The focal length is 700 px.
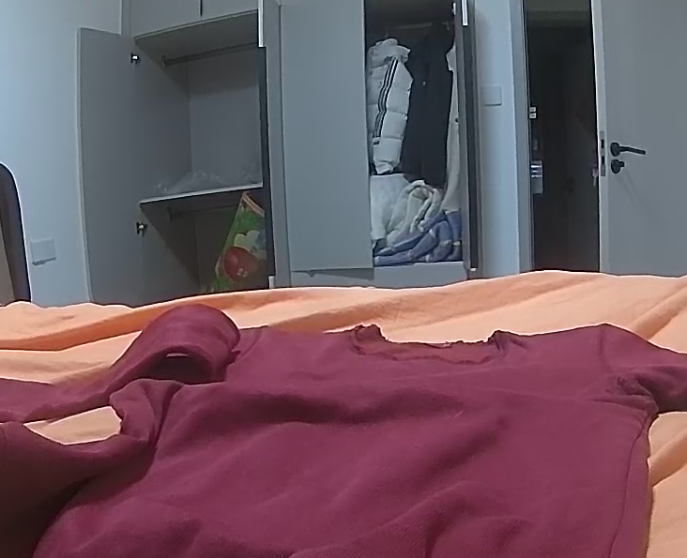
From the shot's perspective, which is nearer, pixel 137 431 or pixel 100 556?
pixel 100 556

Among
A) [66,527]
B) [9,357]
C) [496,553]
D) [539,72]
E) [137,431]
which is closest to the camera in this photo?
[496,553]

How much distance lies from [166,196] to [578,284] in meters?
3.049

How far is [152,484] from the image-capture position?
36.7 cm

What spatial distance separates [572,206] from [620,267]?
90.0 centimetres

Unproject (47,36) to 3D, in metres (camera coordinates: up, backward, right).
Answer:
(1.154, -2.856, -1.348)

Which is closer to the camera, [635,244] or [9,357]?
[9,357]

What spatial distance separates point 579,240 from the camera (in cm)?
332.9

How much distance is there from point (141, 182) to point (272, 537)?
357.1cm

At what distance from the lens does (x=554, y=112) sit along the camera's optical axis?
328.5 centimetres

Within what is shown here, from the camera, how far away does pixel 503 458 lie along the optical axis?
31.5 cm

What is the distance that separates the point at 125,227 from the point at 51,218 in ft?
1.875

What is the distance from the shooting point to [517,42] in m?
2.986

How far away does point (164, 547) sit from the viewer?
0.267m

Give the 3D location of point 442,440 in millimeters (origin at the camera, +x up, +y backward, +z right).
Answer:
(-79, -335, 48)

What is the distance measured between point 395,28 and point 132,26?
1.352 metres

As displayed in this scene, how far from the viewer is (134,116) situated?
3551mm

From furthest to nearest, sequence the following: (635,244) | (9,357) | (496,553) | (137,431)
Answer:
(635,244)
(9,357)
(137,431)
(496,553)

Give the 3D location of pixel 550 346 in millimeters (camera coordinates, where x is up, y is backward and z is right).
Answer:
(-57, -596, 181)

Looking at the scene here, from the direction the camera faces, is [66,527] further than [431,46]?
No

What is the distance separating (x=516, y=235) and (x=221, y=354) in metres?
2.629

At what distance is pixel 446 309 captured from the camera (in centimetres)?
80.1

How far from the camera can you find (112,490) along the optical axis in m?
0.358
